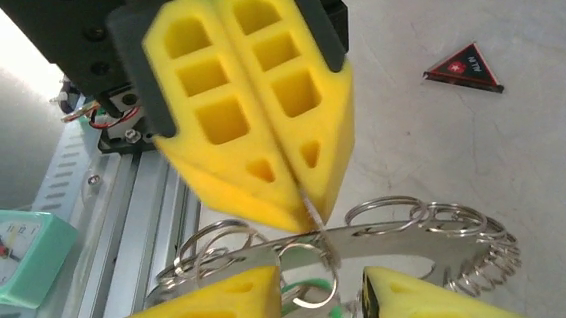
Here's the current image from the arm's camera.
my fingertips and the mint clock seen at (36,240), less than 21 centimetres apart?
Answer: no
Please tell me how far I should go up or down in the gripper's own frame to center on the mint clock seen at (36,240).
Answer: down 11.2 centimetres
